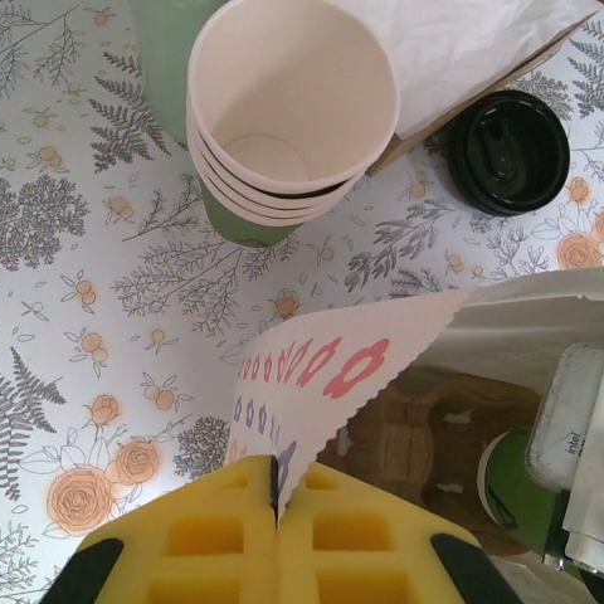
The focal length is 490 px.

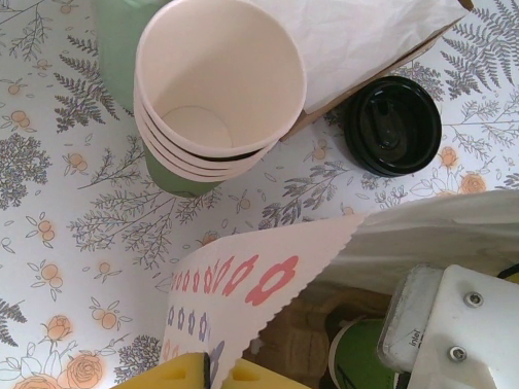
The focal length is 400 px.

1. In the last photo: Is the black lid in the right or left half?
right
